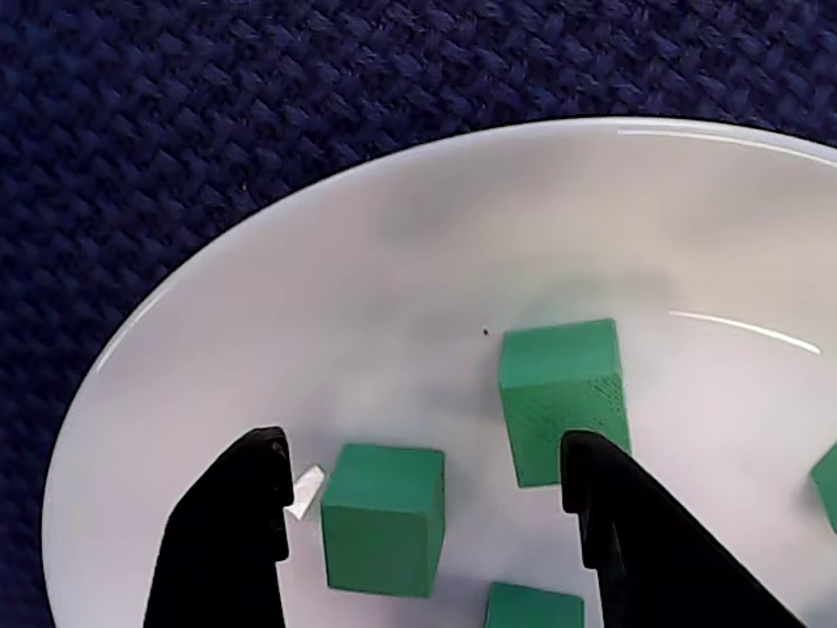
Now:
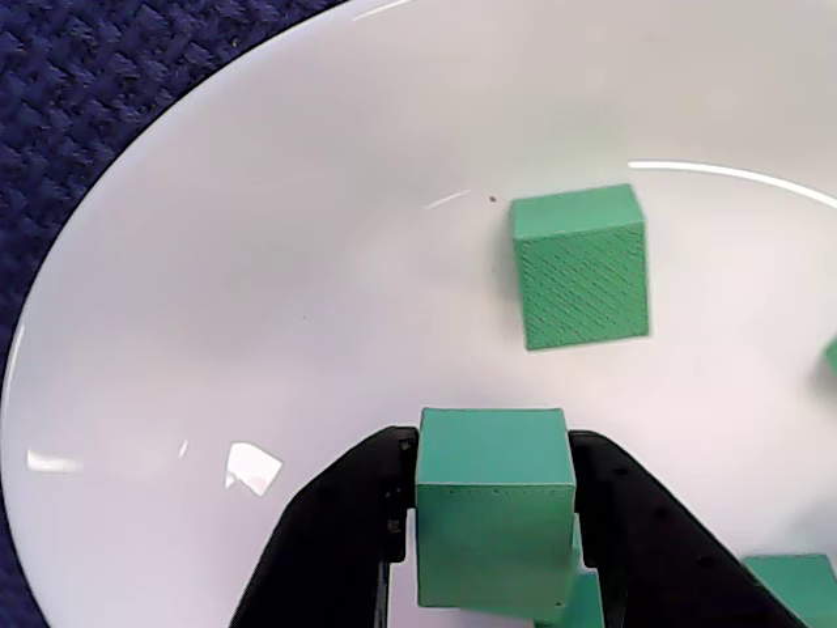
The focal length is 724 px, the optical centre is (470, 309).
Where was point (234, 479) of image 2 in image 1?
hidden
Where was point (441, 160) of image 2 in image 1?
[436, 305]
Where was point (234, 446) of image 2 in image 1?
hidden
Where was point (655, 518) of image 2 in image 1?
on the gripper
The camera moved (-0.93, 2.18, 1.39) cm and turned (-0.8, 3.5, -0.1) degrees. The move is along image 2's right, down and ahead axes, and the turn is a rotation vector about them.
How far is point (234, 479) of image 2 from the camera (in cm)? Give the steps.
Match in image 1: hidden, so can't triangulate
Depth by eye ≈ 14.5 cm
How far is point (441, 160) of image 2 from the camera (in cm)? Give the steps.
Match in image 1: (436, 305)
Lens distortion: small
Corrected for the turn = (436, 305) rotated by (0.8, -3.5, 0.1) degrees = (391, 295)
Disparity in y = 295 - 160 = 135 px
Pixels from centre = 295 - 309 = -14 px
Depth = (focal length × move down - pixels from centre × move ahead) / disparity = (724 × 2.18 - (-14) × 1.39) / 135 = (1578.32 - (-19.46)) / 135 = 1597.78 / 135 = 11.8 cm
